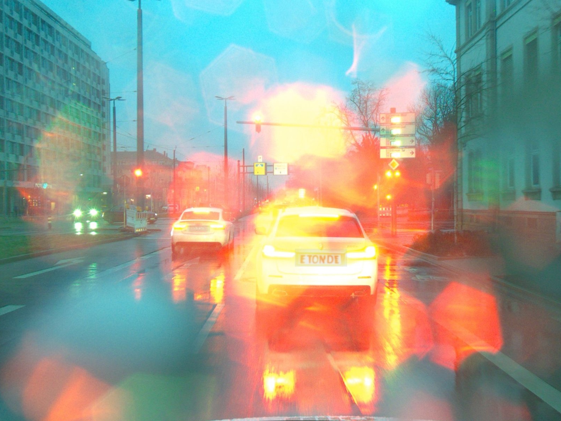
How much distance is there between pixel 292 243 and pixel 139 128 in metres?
24.6

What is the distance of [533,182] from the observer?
879 inches

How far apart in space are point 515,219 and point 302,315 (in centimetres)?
1890

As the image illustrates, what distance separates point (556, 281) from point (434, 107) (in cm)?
1933

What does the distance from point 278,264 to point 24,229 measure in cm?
3128

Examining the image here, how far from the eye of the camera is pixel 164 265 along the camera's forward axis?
1727cm

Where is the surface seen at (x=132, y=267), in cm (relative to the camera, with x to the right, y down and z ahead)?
(-363, 132, 1403)

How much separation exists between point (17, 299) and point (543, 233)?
1829cm

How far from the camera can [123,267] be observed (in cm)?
1422

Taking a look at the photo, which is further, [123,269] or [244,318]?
[123,269]

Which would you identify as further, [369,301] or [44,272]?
[44,272]

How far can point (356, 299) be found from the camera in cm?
754

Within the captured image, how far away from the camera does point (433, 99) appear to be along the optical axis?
27.8 meters

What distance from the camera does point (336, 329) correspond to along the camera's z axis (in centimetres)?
749

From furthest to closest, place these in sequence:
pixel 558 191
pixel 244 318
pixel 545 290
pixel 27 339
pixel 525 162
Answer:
pixel 525 162 → pixel 558 191 → pixel 545 290 → pixel 244 318 → pixel 27 339

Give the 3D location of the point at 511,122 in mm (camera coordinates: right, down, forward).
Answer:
(9855, -3562, 23780)

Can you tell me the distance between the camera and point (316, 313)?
7.52 metres

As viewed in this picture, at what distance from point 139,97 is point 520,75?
19.0 meters

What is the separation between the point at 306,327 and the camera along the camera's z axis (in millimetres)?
7416

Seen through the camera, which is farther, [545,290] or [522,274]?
[522,274]

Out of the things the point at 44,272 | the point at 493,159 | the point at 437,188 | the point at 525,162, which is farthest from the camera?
the point at 437,188

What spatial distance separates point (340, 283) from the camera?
7527 millimetres

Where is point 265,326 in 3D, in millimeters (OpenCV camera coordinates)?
(-196, 1455, 7498)
